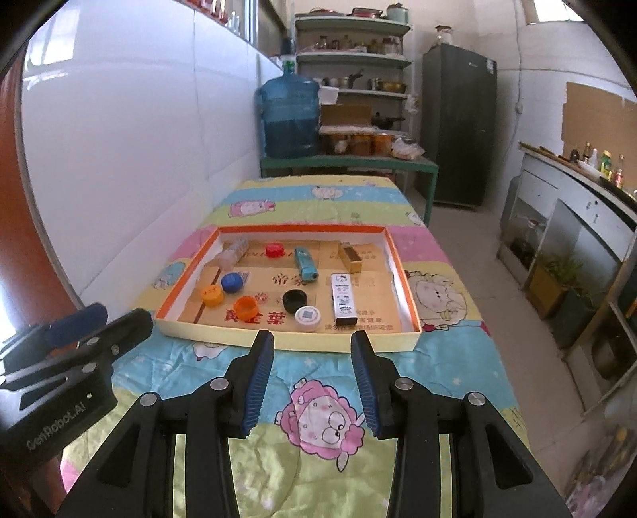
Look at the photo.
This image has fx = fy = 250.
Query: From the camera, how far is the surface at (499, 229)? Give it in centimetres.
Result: 161.8 cm
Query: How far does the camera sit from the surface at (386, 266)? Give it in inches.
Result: 14.3 in
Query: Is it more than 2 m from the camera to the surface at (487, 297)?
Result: nope
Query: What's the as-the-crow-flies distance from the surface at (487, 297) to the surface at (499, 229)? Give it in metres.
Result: 1.008 m
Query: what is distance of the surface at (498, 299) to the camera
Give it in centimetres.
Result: 101.0 cm
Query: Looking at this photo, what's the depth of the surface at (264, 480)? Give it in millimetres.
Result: 144 mm
